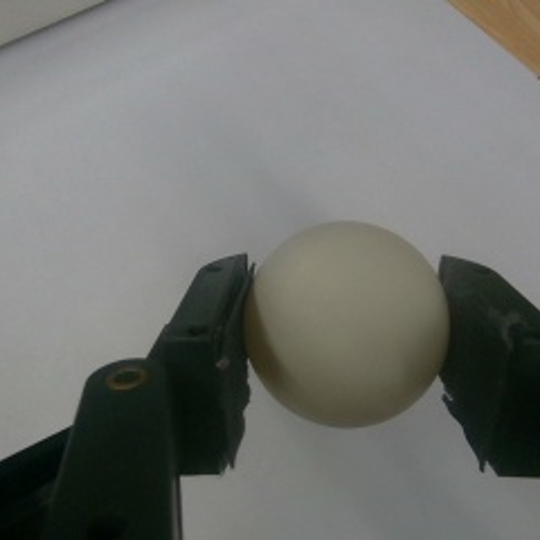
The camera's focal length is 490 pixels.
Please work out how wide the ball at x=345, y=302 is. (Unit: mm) around 38mm
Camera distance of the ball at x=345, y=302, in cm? around 8.6cm
